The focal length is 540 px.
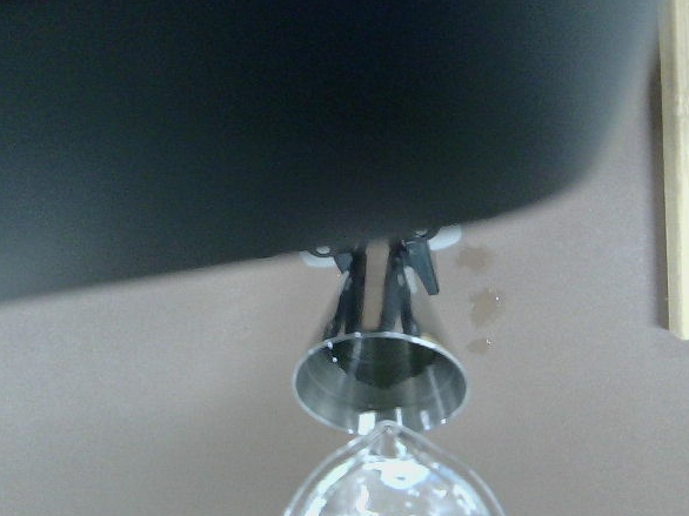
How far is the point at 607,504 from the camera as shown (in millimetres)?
391

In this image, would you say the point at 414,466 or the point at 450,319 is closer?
the point at 414,466

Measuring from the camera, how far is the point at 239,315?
0.389 metres

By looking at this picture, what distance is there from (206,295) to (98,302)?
0.276 feet

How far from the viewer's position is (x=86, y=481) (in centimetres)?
44.0

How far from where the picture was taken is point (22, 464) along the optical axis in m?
0.443

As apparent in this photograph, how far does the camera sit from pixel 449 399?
16.3cm

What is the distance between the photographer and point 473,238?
357 mm

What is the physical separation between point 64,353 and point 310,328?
194 millimetres

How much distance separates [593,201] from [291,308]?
0.210m

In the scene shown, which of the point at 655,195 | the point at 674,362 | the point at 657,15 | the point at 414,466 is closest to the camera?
the point at 414,466

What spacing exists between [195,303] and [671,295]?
12.46 inches

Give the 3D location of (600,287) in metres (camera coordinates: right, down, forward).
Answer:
(0.166, 0.019, 0.355)

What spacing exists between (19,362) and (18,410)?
43 millimetres

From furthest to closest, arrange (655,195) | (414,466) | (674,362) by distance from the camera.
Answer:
(674,362) → (655,195) → (414,466)

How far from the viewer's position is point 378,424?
6.68 inches

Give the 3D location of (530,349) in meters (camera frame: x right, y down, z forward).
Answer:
(0.126, 0.062, 0.370)

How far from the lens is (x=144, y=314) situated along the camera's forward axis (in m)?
0.398

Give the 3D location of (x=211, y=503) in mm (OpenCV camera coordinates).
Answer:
(-106, 195, 431)

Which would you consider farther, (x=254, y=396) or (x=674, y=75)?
(x=254, y=396)

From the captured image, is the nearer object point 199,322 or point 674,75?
point 674,75

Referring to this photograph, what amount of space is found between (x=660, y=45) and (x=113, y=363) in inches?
16.61

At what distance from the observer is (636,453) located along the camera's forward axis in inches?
14.93
